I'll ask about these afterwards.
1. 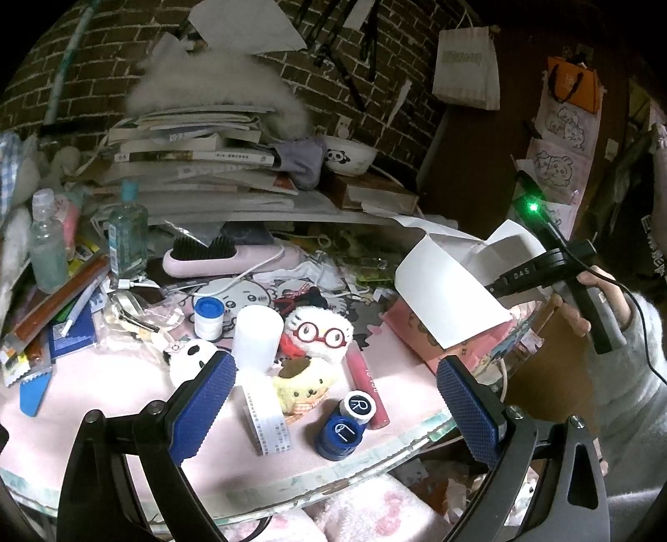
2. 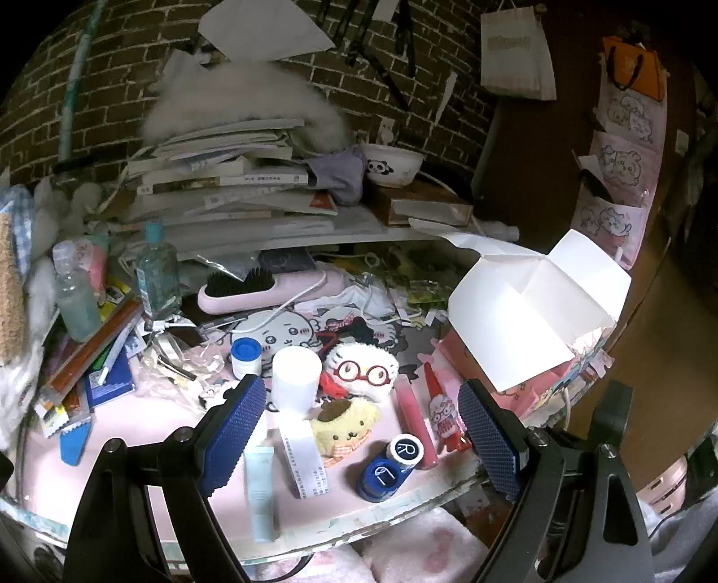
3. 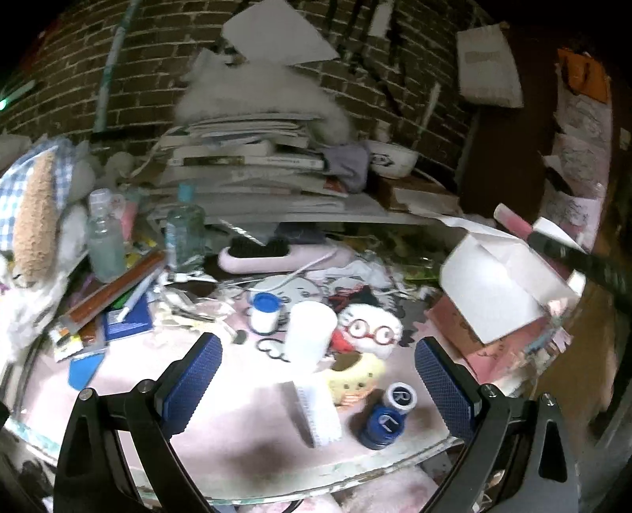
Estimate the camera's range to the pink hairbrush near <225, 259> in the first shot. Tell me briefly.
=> Around 296 mm.
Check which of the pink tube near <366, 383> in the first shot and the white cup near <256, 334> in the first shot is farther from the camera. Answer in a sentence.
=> The pink tube is deeper.
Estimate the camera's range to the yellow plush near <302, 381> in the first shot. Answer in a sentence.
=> It's roughly 196 mm from the lens.
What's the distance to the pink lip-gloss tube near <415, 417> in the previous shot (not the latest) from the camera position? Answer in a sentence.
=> The depth is 237 mm.
